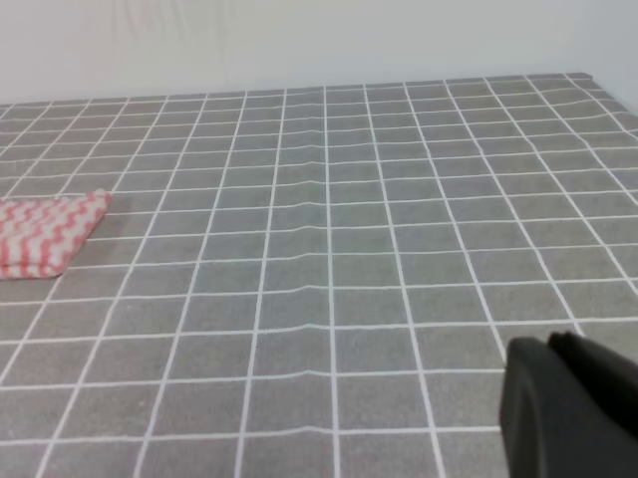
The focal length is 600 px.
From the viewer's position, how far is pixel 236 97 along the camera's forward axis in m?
0.740

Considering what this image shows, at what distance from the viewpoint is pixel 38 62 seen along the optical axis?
0.745m

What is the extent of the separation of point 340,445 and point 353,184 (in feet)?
0.917

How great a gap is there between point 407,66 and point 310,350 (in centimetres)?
48.7

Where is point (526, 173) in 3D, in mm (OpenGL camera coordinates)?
(189, 72, -527)

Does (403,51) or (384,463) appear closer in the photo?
(384,463)

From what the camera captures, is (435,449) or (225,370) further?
(225,370)

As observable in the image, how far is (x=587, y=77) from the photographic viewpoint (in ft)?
2.395

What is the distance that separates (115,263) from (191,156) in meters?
0.187

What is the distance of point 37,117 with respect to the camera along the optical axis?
2.362 ft

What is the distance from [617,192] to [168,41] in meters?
0.517

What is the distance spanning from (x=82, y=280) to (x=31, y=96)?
0.447 m

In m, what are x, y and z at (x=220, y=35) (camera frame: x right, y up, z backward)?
(-0.103, 0.261, -0.719)

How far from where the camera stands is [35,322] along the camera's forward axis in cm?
39.3

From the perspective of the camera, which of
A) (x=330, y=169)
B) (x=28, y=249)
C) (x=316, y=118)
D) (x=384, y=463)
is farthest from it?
(x=316, y=118)

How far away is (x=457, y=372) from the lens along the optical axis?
334 millimetres

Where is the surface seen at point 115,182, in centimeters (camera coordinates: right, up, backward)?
(-17.7, 6.8, -56.0)

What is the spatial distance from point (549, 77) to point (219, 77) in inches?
15.74

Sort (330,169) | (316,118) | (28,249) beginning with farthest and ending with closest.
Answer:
1. (316,118)
2. (330,169)
3. (28,249)

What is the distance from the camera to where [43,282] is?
1.414ft

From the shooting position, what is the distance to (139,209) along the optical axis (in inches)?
20.21

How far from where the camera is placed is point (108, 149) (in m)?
0.626

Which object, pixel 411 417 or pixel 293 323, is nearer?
pixel 411 417
